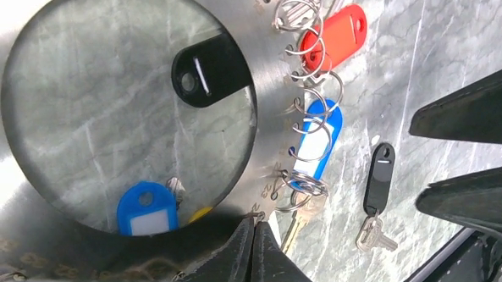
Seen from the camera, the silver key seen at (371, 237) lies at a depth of 0.227 m.
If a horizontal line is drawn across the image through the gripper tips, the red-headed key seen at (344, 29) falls above it.
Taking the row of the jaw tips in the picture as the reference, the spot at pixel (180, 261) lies below it.
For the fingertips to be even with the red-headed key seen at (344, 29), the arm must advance 0.084 m.
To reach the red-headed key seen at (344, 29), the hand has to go right.
